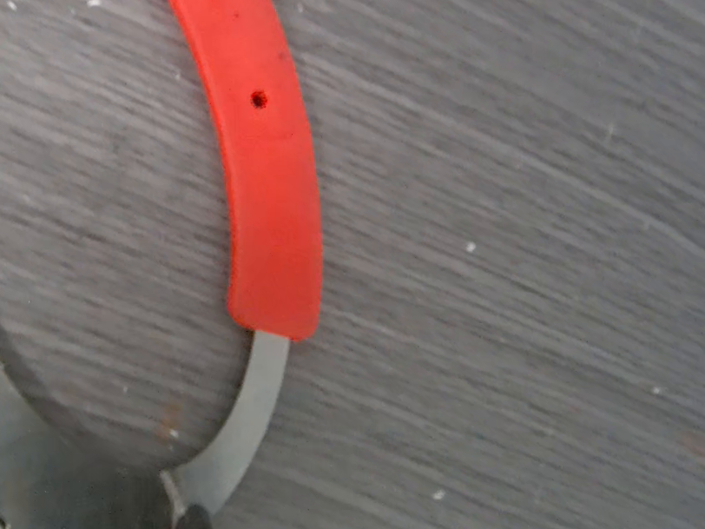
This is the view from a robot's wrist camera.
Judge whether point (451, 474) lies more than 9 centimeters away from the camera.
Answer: yes
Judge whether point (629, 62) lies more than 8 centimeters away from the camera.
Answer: yes
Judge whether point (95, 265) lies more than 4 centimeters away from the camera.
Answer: yes
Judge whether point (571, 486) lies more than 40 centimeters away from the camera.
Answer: no
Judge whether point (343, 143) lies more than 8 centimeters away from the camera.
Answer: yes
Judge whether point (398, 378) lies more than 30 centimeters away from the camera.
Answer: no
